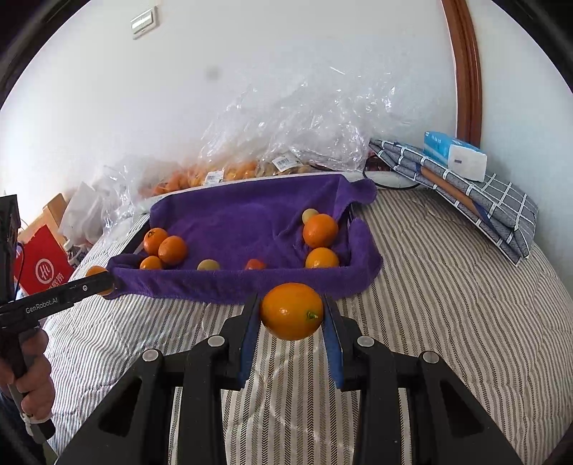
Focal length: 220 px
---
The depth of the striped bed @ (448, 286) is 18.5 cm.
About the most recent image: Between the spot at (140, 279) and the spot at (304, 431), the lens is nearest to the spot at (304, 431).
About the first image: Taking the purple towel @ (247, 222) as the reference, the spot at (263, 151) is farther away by 12.6 cm.
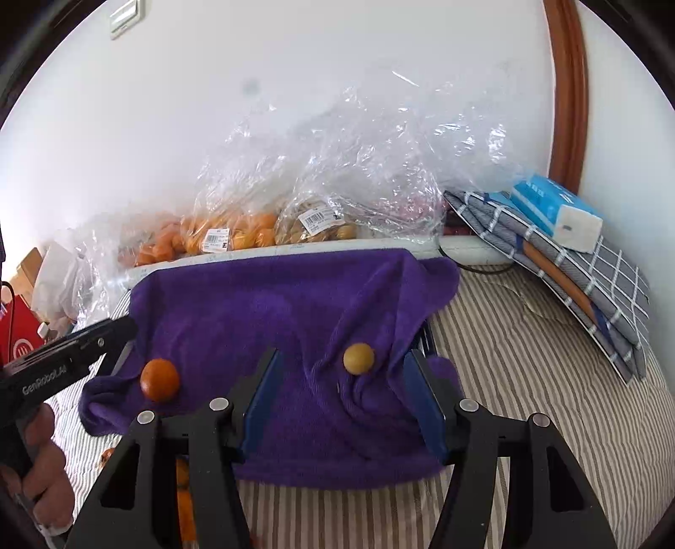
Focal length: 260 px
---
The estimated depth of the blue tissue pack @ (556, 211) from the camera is 22.5 cm.
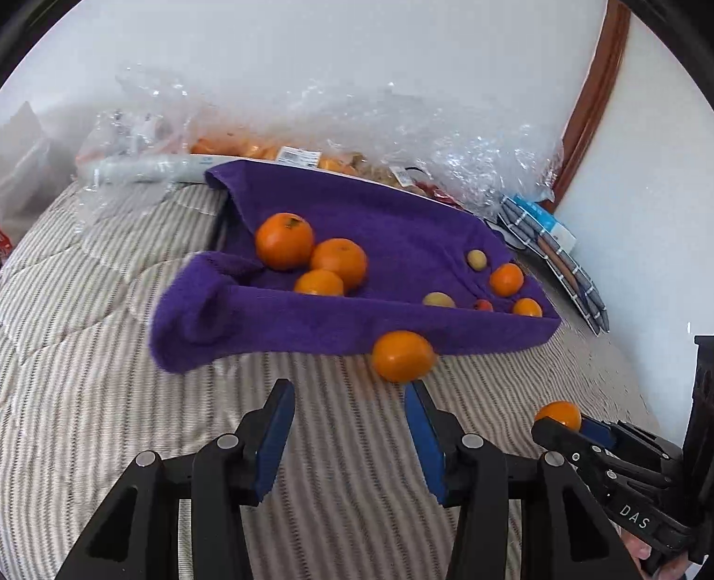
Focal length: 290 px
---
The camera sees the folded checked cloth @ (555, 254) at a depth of 39.9 cm.
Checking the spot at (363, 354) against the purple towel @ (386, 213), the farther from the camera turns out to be the purple towel @ (386, 213).
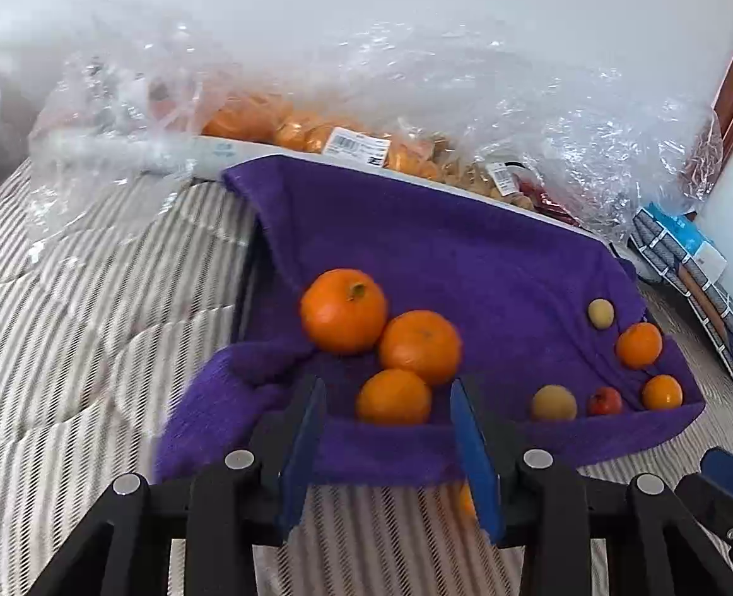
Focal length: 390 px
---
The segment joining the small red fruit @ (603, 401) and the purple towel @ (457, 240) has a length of 17.1 cm.
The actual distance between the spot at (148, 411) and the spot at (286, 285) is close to 10.2 cm.
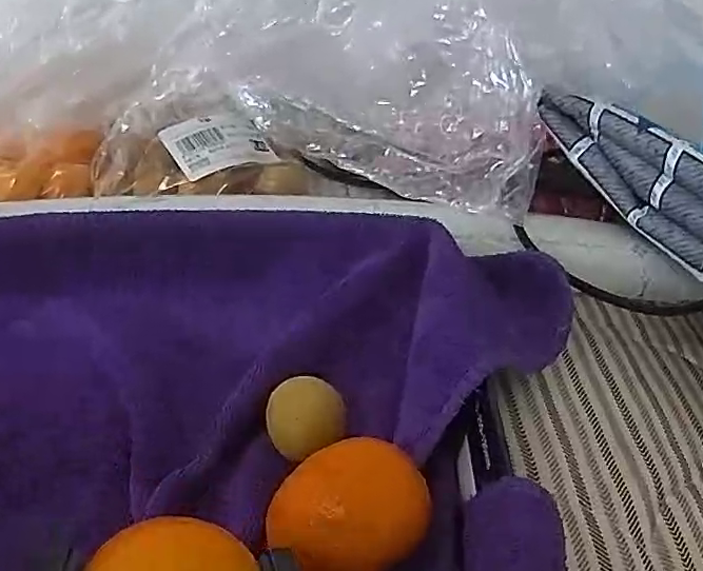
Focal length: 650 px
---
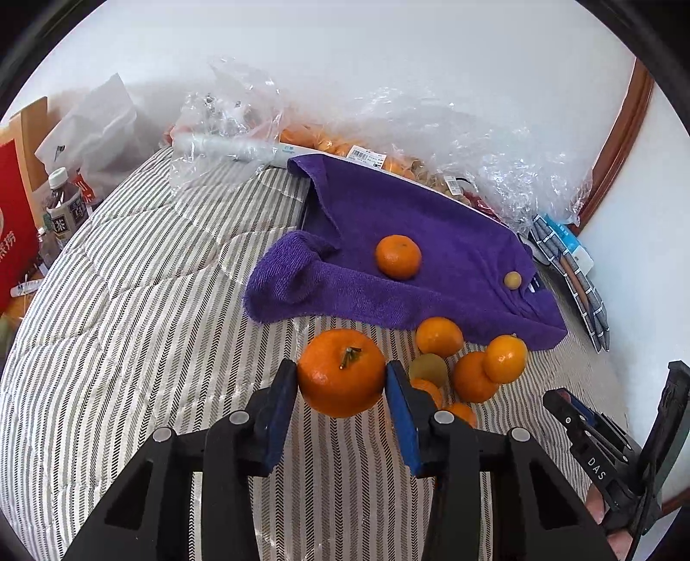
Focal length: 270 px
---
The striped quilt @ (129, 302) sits 14.9 cm from the camera.
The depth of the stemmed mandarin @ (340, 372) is 10.5 cm.
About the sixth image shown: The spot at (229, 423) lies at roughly 7.0 cm from the camera.
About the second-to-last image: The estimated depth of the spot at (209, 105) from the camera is 32.0 cm.
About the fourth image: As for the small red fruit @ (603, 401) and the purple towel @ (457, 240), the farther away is the purple towel.
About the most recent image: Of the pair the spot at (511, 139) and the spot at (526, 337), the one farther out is the spot at (511, 139).
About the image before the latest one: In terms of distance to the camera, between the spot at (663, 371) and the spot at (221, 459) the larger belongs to the spot at (663, 371).
